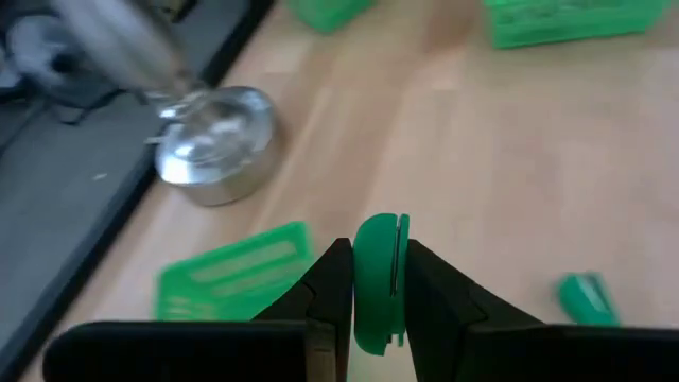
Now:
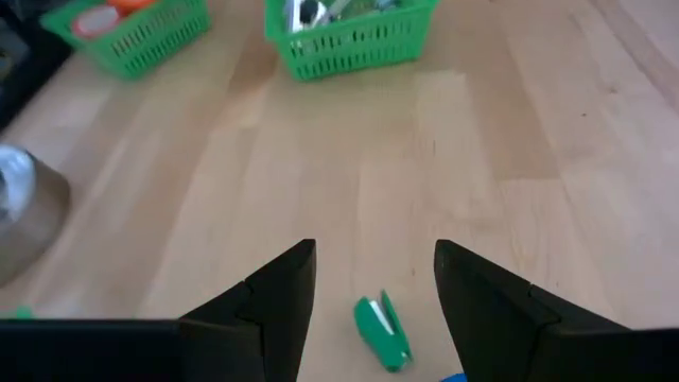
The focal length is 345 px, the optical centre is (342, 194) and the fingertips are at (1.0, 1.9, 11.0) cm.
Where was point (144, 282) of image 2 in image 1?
[355, 214]
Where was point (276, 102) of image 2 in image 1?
[473, 66]
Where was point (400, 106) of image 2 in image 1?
[618, 81]
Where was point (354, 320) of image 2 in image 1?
[558, 297]
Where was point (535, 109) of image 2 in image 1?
out of view
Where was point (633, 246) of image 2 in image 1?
out of view
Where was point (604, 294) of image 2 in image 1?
out of view
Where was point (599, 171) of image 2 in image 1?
out of view
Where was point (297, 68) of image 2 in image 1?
[502, 34]
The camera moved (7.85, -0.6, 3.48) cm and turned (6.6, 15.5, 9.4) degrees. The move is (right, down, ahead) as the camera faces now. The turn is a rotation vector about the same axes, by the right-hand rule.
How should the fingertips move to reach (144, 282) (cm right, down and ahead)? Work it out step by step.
In image 1: (355, 214)
Lens distortion: small
Corrected for the turn = (355, 214) rotated by (-6.6, -15.5, -9.4) degrees = (267, 261)
Disparity in x = 267 - 144 = 123 px
Pixels from centre = 267 - 342 = -75 px
Depth = (focal length * move right - pixels from centre * move ahead) / disparity = (345 * 7.85 - (-75) * 3.48) / 123 = (2708.25 - (-261)) / 123 = 2969.25 / 123 = 24.1 cm
Right of the camera ≈ -14.0 cm
Down from the camera ≈ 6.2 cm
From the fingertips = (right, down, depth) - fingertips = (-14.0, 6.2, 24.1) - (1.0, 1.9, 11.0) = (-15.0, 4.3, 13.1) cm
Between the fingers? no
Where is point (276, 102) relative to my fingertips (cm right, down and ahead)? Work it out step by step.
In image 1: (473, 66)
Lens distortion: small
Corrected for the turn = (473, 66) rotated by (-6.6, -15.5, -9.4) degrees = (354, 105)
Disparity in x = 354 - 276 = 78 px
Pixels from centre = 354 - 342 = 12 px
Depth = (focal length * move right - pixels from centre * move ahead) / disparity = (345 * 7.85 - 12 * 3.48) / 78 = (2708.25 - 41.76) / 78 = 2666.49 / 78 = 34.2 cm
Right of the camera = (x - centre x) * depth / focal length = (276 - 342) * 34.2 / 345 = -6.5 cm
Down from the camera = (y - centre y) * depth / focal length = (102 - 194) * 34.2 / 345 = -9.1 cm
From the fingertips = (right, down, depth) - fingertips = (-6.5, -9.1, 34.2) - (1.0, 1.9, 11.0) = (-7.5, -11.0, 23.2) cm
Between the fingers? no
